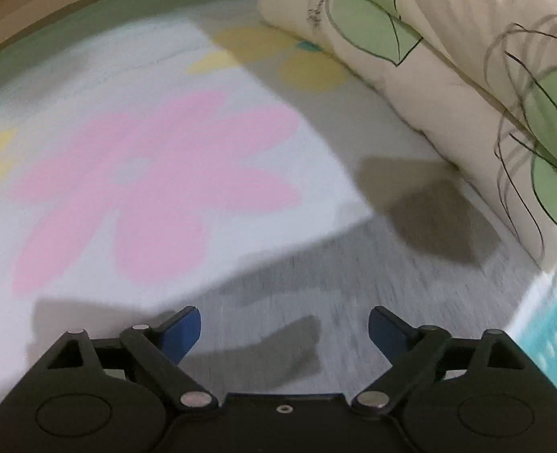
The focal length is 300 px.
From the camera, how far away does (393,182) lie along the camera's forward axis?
26.5 cm

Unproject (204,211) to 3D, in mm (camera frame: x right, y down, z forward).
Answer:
(-61, -13, 244)

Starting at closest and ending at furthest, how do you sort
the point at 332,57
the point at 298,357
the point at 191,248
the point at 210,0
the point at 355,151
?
the point at 298,357, the point at 191,248, the point at 355,151, the point at 332,57, the point at 210,0

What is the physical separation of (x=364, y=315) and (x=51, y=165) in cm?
35.6

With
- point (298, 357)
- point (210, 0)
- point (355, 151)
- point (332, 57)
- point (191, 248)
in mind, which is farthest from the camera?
point (210, 0)

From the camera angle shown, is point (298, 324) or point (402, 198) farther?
point (402, 198)

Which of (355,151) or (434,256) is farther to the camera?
(355,151)

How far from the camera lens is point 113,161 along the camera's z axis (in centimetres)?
27.1

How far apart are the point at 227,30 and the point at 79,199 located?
351 mm

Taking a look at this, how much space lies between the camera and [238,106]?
0.31 metres

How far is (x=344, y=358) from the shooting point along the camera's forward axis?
18.5 cm

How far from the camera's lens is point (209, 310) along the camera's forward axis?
20.0 centimetres

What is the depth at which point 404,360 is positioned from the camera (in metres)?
0.07

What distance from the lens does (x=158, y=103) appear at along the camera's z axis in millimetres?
315

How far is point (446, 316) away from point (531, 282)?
12.1 centimetres

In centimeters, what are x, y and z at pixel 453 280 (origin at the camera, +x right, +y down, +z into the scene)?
(14.6, 4.3, 21.9)

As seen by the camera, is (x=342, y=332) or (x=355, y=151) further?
(x=355, y=151)

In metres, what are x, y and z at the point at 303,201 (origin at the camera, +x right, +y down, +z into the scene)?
(0.021, -0.021, 0.251)

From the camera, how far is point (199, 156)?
0.896 ft

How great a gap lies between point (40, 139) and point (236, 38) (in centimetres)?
31.8

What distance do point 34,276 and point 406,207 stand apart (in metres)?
0.35

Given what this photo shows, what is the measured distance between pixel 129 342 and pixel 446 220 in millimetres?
263

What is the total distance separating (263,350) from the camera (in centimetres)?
18.5
